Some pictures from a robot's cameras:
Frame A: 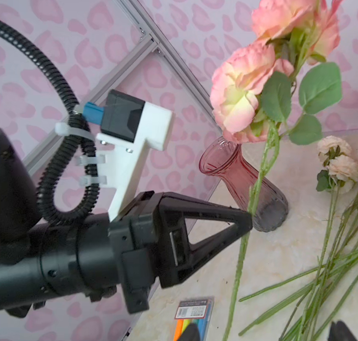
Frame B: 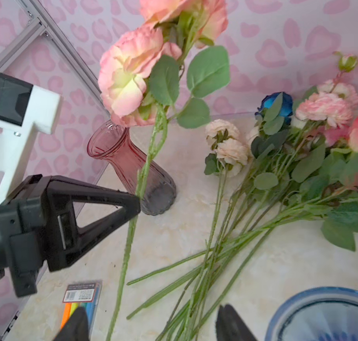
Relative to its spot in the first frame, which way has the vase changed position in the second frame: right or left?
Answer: left
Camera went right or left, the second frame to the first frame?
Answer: left
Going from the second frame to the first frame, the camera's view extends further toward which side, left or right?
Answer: left
